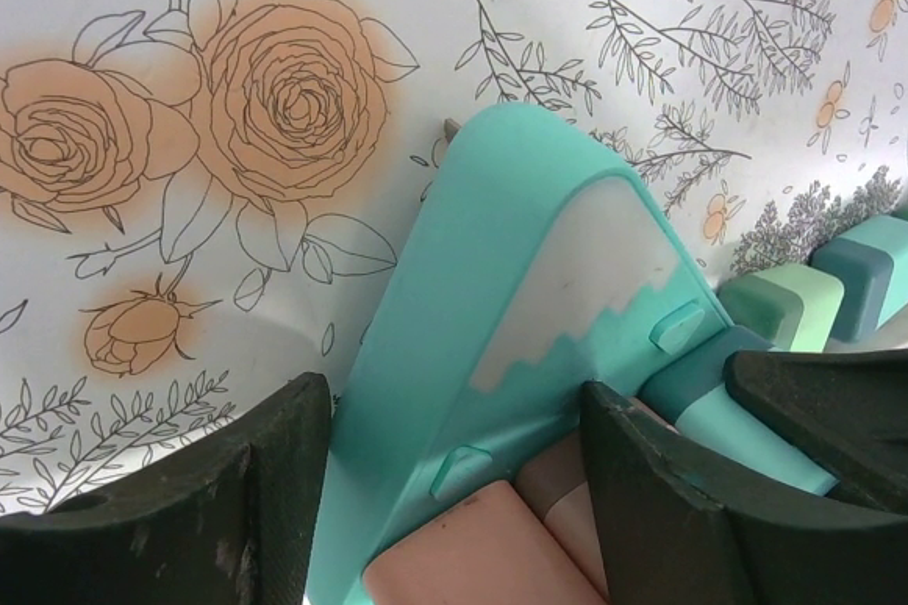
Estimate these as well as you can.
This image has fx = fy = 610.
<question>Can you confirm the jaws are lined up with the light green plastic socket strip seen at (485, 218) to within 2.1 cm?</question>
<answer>no</answer>
